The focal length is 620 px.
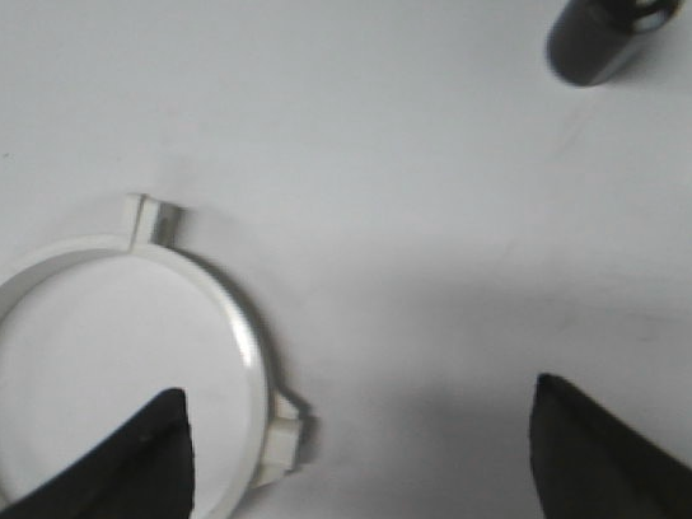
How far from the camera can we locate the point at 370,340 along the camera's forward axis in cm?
22.9

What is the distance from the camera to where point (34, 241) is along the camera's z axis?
23.7 centimetres

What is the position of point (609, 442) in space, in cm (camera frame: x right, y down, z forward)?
(3.7, 2.6, 8.8)

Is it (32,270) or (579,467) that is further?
(32,270)

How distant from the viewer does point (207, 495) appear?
22.9 cm

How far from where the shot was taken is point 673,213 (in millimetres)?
227

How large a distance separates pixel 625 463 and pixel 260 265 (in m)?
0.166

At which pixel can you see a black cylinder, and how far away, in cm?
(611,19), 18.7 cm

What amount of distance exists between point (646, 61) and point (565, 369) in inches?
4.56

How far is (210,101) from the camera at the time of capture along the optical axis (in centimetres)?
23.7

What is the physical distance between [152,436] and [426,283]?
0.148 m

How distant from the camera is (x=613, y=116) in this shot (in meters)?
0.229

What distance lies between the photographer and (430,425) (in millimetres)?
226

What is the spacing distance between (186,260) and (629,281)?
158mm

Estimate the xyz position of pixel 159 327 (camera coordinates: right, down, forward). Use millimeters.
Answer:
(-69, 25, 233)

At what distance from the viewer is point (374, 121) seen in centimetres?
23.4

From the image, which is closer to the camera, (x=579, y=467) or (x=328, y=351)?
(x=579, y=467)
